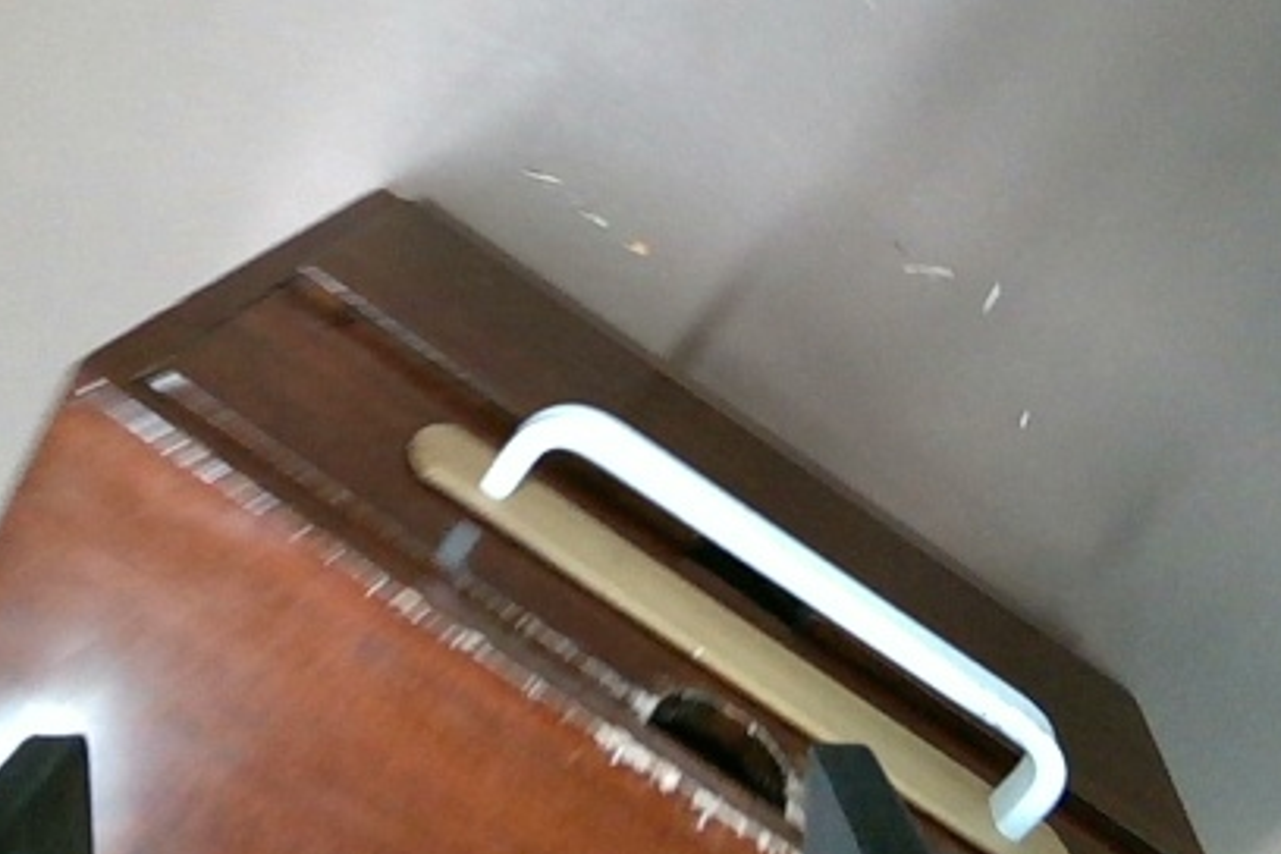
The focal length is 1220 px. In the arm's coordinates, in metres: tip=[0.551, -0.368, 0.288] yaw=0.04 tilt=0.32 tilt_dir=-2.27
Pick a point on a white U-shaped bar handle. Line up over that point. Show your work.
White U-shaped bar handle: at (585, 431)
Spot straight below the gripper: (674, 225)
Gap right in the picture: about -0.007 m
Gap up in the picture: about -0.013 m
Picture right, in the arm's axes = (cos(yaw), sin(yaw)) = (cos(0.04), sin(0.04)) = (0.999, 0.040)
Picture up, in the arm's axes = (-sin(yaw), cos(yaw)) = (-0.040, 0.999)
Move = gap right * picture right + gap up * picture up = -0.007 * (0.999, 0.040) + (-0.013) * (-0.040, 0.999) = (-0.006, -0.013) m
Goal = tip + move = (0.551, -0.368) + (-0.006, -0.013) = (0.545, -0.381) m
Distance to move = sqrt((-0.006)^2 + (-0.013)^2) = 0.014 m
Already lined up (within 0.02 m)? 0.014 < 0.02, so yes
